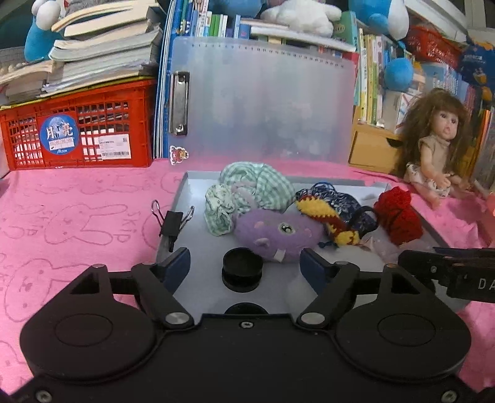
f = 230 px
nearer item, the grey tray vs the black disc = black disc
gripper opening for the black disc (millimetres) = 32
camera depth of the tabletop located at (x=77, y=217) (millimetres) = 224
the purple plush range from camera (millimetres) = 186
distance the purple plush located at (x=278, y=232) to the grey tray located at (x=186, y=198) (millimetres) = 119
